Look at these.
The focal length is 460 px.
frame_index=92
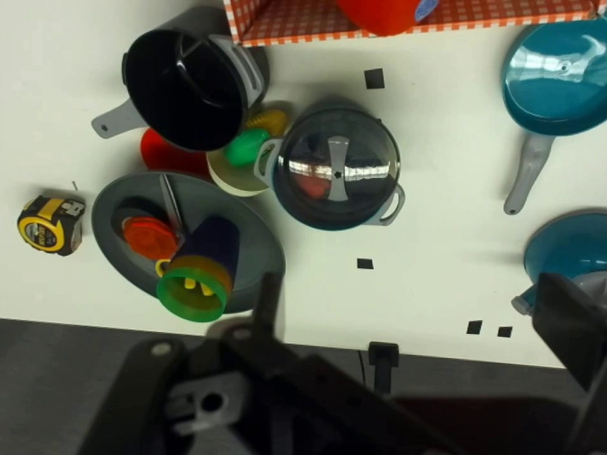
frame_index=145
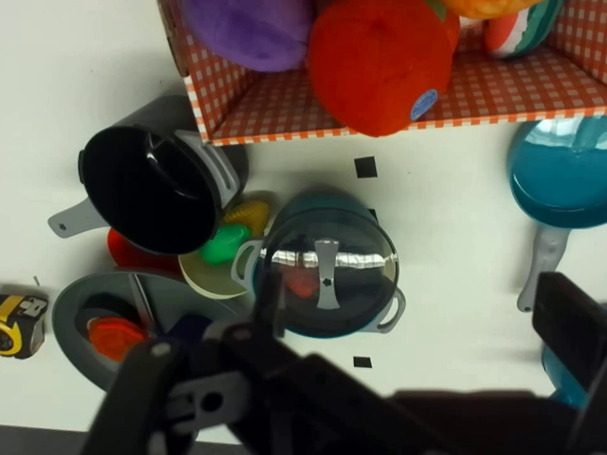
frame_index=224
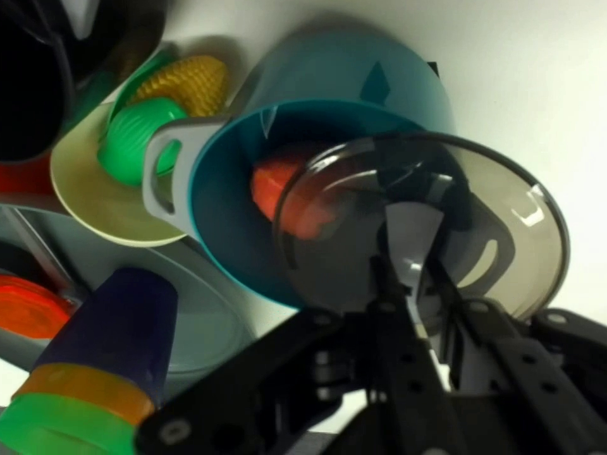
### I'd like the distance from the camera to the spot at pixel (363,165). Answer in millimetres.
around 163 mm

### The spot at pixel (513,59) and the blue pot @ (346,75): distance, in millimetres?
around 94 mm

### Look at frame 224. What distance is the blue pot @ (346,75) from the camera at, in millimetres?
around 170 mm

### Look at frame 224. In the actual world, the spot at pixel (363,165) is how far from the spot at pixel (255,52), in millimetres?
around 102 mm

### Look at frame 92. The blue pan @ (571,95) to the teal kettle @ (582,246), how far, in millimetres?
around 166 mm

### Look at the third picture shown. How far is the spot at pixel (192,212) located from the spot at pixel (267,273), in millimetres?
around 53 mm

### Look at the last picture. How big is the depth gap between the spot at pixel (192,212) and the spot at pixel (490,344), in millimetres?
around 92 mm

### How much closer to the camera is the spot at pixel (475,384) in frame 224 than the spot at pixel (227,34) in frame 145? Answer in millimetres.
143 mm

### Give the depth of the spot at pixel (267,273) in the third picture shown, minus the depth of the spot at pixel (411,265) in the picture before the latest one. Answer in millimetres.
-238 mm

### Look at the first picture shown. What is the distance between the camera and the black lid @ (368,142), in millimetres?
around 416 mm

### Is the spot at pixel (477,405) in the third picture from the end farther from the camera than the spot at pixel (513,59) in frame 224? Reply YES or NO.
NO

